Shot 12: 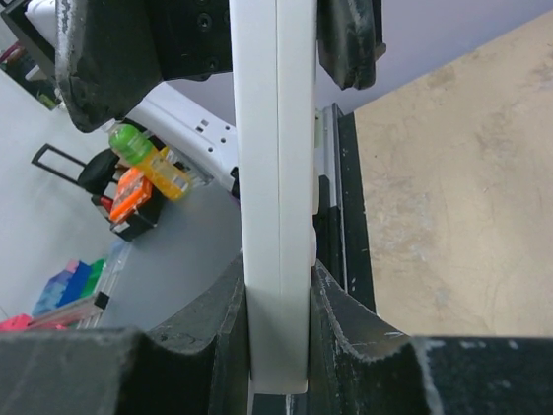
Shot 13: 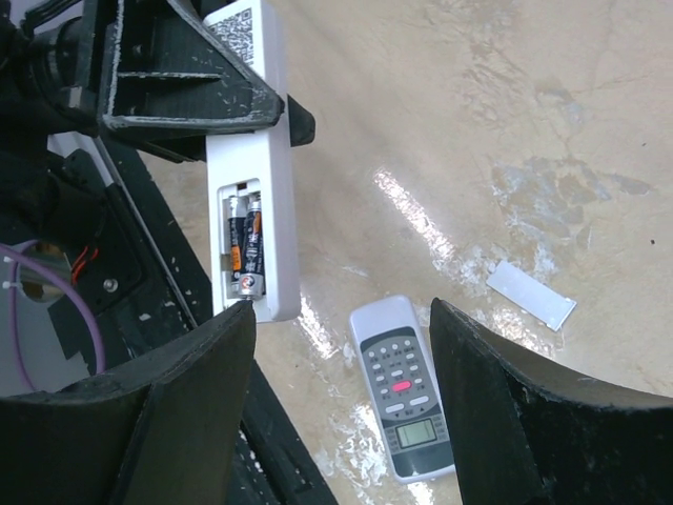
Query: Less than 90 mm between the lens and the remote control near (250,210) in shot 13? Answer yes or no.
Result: No.
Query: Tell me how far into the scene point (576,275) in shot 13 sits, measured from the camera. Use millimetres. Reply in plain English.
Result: It's roughly 310 mm from the lens.
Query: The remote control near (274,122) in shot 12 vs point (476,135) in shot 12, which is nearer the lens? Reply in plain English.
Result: Should be the remote control near (274,122) in shot 12.
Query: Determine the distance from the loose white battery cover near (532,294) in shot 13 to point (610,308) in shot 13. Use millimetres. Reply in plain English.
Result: Just about 53 mm.
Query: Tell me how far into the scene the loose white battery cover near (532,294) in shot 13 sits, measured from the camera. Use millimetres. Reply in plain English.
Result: I'd say 315 mm.
